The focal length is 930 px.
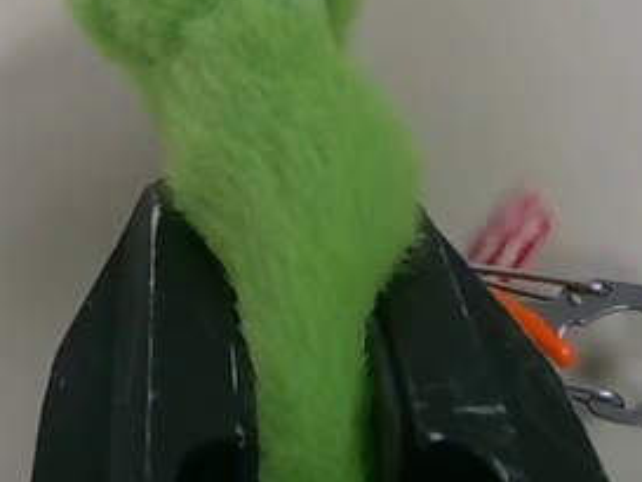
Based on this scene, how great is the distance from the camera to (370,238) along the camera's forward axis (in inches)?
2.81

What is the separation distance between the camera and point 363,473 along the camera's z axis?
0.223 feet

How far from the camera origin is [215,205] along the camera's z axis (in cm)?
7.2

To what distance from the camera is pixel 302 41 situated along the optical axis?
7.7cm

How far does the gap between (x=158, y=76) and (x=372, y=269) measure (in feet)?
0.084

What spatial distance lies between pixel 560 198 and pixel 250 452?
0.070 m

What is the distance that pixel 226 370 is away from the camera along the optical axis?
0.065m

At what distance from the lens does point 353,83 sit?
78 millimetres

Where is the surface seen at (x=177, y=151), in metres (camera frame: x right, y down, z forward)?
(-0.012, -0.007, 0.076)

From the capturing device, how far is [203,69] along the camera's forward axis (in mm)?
75

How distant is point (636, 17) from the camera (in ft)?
0.422

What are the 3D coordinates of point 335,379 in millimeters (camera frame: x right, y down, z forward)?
(1, 10, 67)

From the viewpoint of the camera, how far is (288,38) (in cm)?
7.7

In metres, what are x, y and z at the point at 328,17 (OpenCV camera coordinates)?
(0.001, -0.021, 0.084)
